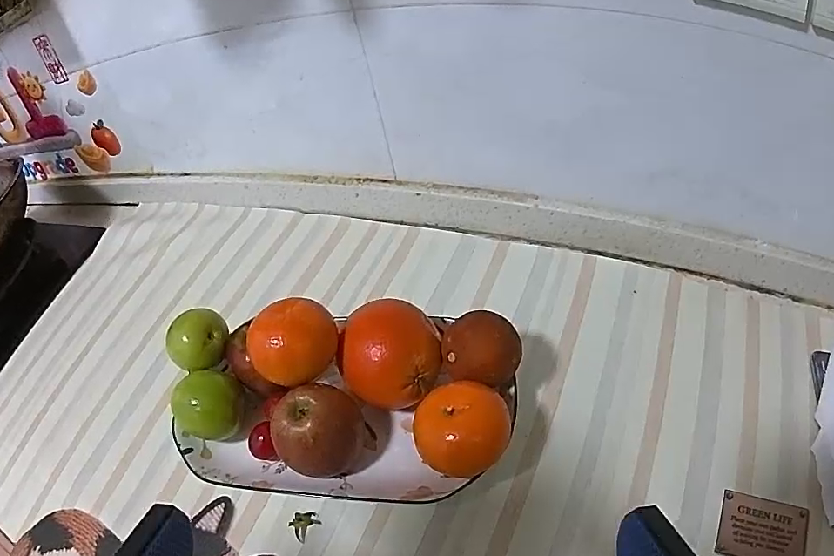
**Question:** Suppose the green apple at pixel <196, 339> moved straight down the image without any sideways drift. Would it end up in the right half of the frame?
**Answer:** No.

**Question:** Slicing the image top to bottom at a point between the brown fruit at pixel <481, 347> and the green apple, would the green apple be in the right or left half?
**Answer:** Left.

